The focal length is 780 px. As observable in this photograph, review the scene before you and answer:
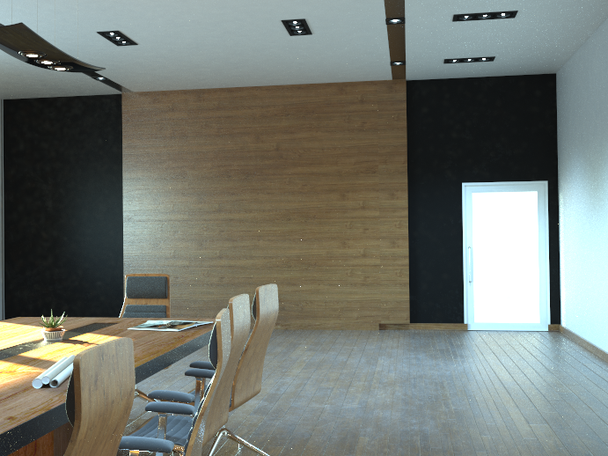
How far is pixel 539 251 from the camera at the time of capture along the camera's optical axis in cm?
1145

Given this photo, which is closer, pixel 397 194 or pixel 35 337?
pixel 35 337

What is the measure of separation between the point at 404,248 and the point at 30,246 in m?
6.00

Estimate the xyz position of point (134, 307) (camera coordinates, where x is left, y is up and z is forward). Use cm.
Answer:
(142, -67, 646)

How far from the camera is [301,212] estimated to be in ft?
38.7

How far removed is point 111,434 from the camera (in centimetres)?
234

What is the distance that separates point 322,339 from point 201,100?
4.17 m

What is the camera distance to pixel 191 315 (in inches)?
473

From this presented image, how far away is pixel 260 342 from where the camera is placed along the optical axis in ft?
16.0

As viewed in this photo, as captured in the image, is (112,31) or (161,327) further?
(112,31)

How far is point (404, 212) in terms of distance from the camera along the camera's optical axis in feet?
38.1

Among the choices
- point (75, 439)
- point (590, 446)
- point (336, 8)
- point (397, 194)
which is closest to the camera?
point (75, 439)

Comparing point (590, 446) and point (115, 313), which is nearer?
point (590, 446)

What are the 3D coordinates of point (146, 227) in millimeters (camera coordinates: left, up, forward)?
(2473, 7, 12125)

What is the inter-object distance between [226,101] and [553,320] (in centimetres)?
582

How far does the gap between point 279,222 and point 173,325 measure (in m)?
6.55

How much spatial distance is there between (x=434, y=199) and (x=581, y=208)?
230cm

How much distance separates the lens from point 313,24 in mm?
8457

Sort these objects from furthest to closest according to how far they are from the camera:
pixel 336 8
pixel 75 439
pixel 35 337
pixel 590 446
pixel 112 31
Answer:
pixel 112 31 → pixel 336 8 → pixel 590 446 → pixel 35 337 → pixel 75 439

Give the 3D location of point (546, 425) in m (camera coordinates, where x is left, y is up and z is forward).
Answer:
(-1.79, -1.46, 5.87)

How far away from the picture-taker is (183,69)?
10.6 meters

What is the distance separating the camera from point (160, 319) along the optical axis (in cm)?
589

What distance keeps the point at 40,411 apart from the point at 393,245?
9.10m
